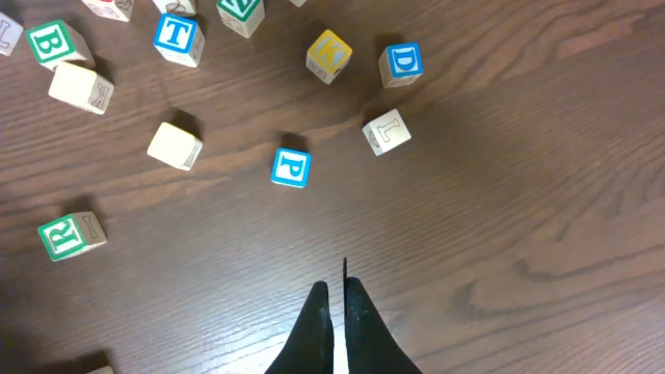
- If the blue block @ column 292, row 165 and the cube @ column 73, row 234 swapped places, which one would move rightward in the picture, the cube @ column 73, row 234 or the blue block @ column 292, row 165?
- The cube
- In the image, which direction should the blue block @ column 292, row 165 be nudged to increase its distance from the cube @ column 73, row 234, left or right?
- Right
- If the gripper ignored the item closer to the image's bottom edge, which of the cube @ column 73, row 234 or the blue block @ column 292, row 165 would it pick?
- The blue block
